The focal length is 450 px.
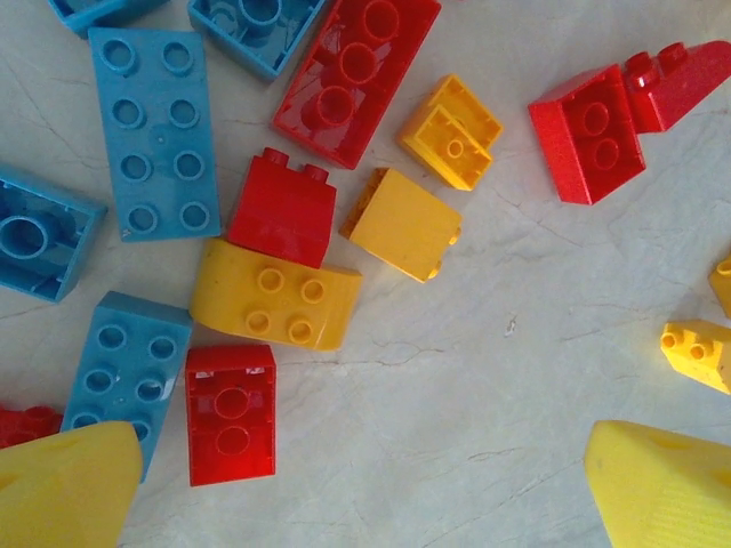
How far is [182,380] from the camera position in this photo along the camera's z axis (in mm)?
179

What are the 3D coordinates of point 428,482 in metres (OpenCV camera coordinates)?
(0.036, 0.106, 0.229)

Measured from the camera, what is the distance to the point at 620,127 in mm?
188

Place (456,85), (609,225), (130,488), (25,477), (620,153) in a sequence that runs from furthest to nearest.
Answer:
(609,225) > (620,153) > (456,85) > (130,488) > (25,477)

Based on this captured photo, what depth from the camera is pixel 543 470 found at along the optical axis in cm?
25.2

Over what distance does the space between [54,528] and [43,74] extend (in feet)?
0.453

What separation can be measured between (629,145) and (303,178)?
141 millimetres

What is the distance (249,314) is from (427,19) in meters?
0.119

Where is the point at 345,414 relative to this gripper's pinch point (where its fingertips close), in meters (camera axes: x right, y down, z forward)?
(-0.007, 0.029, 0.112)

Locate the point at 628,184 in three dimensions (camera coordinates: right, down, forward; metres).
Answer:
(0.135, -0.046, 0.222)

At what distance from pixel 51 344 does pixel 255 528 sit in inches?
4.72

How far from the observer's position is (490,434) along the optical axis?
23.4 cm

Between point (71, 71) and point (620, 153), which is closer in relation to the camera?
point (71, 71)

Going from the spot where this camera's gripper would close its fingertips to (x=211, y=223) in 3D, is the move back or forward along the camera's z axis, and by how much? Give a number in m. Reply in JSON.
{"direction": "forward", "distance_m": 0.057}

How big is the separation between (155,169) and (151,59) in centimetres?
3.2

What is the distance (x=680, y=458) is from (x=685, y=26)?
0.743 ft

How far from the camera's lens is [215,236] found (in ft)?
0.528

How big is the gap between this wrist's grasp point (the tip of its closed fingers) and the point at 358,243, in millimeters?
92

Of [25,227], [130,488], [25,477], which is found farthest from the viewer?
[25,227]

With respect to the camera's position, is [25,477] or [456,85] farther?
[456,85]

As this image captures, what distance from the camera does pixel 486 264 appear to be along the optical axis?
0.684 ft

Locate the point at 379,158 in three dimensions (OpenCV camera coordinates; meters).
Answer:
(0.008, -0.048, 0.182)

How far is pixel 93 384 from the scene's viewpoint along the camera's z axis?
0.149 metres

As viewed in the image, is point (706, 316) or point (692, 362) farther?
point (706, 316)

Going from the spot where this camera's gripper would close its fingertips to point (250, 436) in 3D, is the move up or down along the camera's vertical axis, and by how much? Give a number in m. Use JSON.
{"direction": "down", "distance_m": 0.026}

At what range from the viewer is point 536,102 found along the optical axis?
190mm

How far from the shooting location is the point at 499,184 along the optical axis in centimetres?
20.1
